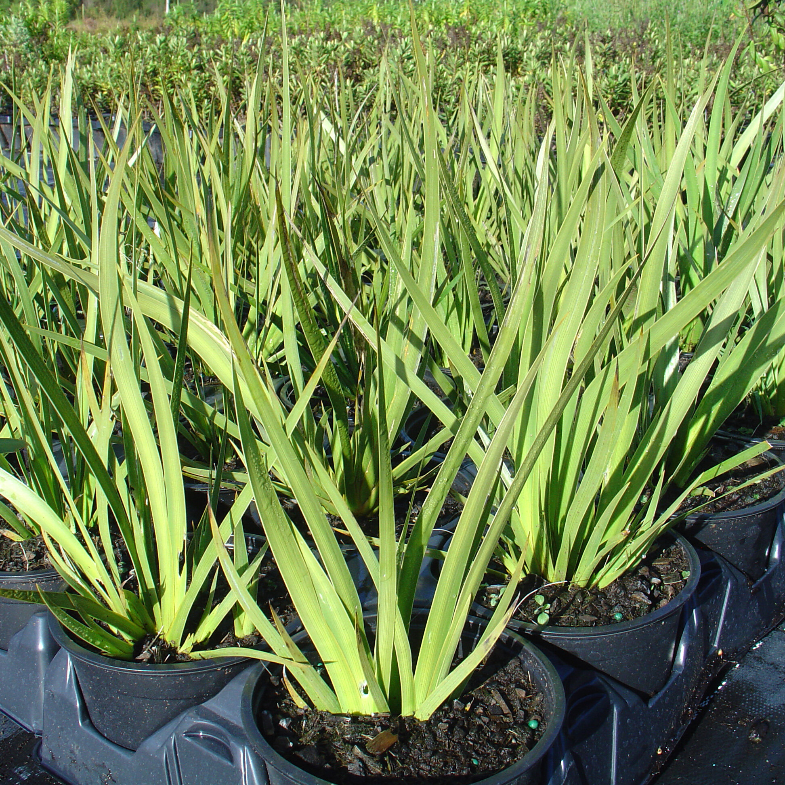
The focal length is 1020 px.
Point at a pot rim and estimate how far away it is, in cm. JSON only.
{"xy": [631, 622], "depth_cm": 62.0}
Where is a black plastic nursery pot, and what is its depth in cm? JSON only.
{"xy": [625, 639], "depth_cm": 62.2}
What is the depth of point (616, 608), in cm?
64.9
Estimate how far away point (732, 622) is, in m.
0.761
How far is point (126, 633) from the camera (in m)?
0.614
